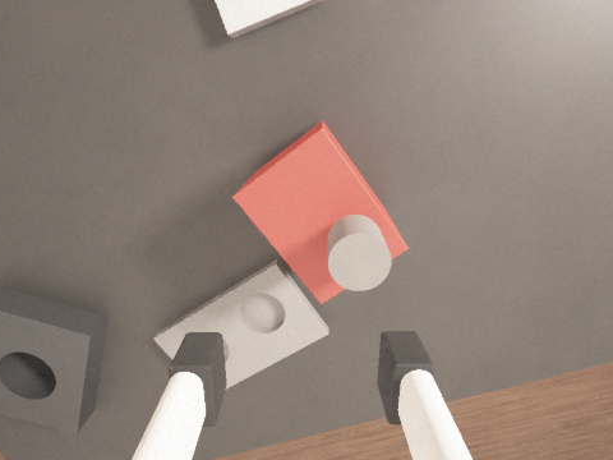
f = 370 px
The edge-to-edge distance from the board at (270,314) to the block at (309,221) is 2.9 cm.
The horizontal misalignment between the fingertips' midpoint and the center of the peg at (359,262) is 2.3 cm.
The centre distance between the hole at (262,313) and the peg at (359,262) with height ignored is 10.4 cm.
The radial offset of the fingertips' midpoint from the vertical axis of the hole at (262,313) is 8.7 cm.
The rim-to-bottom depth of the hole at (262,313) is 0.7 cm.
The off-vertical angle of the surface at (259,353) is 90 degrees.
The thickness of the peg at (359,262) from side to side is 2.8 cm.
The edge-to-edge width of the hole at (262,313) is 3.5 cm.
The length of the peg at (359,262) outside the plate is 2.8 cm.
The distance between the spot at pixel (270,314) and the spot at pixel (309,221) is 12.6 cm.
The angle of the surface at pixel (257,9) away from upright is 90 degrees.
